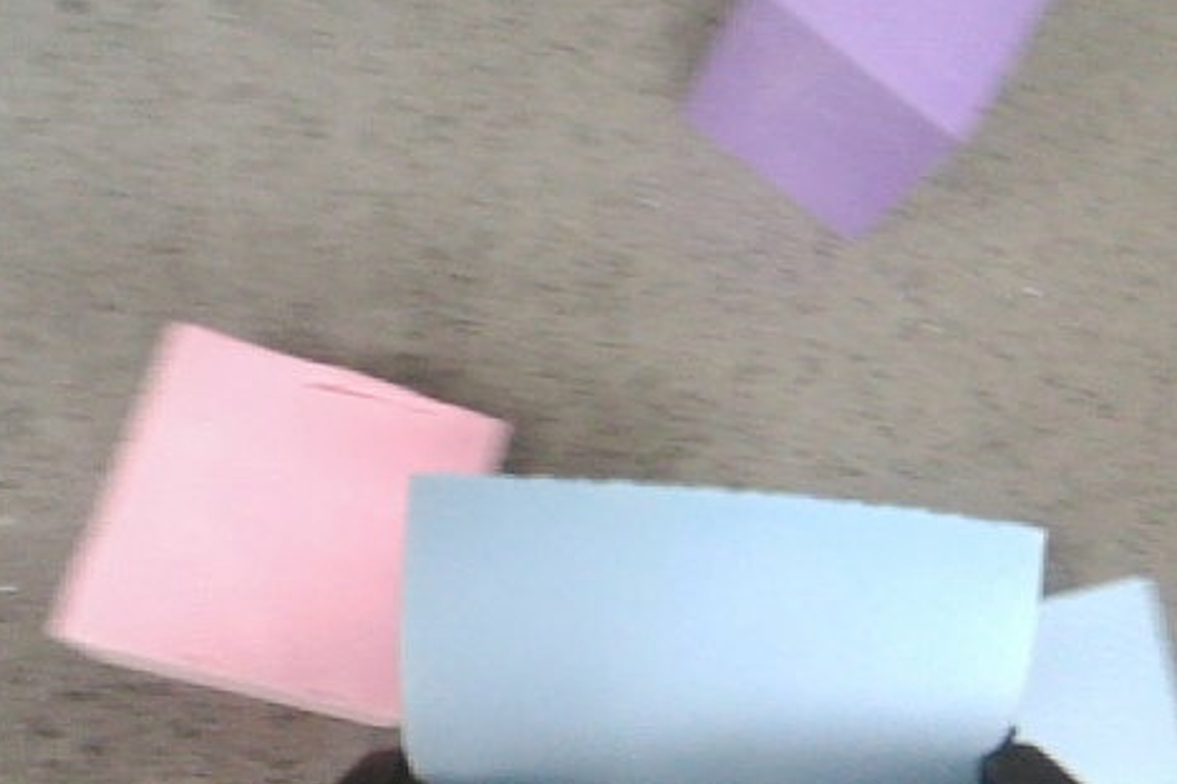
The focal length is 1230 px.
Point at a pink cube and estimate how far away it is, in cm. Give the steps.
Pixel: (238, 555)
Edges: (226, 686), (332, 368)
Size in the image = sqrt((332 - 226)^2 + (686 - 368)^2) = 335 px
Physical size: about 6.1 cm
Depth = focal length * physical size / size in the image = 1230 * 6.1 / 335 = 22.4 cm
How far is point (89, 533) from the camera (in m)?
0.269
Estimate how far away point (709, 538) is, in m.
0.109
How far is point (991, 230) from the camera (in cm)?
35.3
